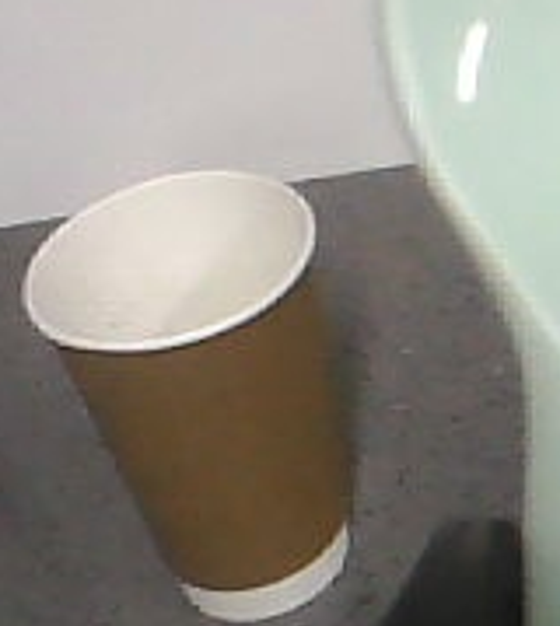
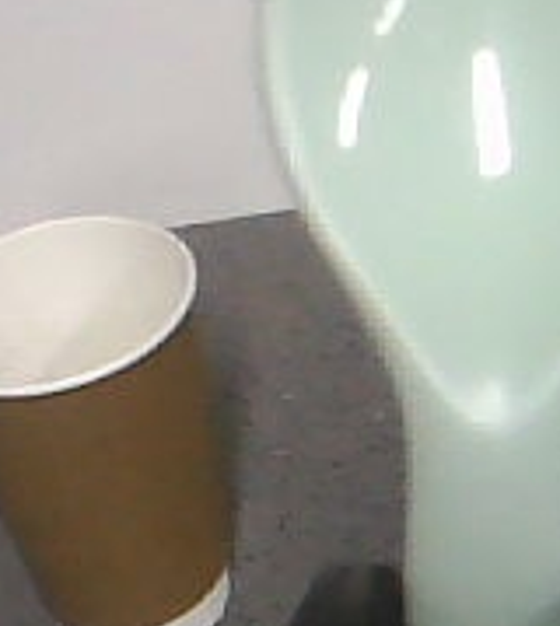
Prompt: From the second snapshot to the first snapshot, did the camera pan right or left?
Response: left

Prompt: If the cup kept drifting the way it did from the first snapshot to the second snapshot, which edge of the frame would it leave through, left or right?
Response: left

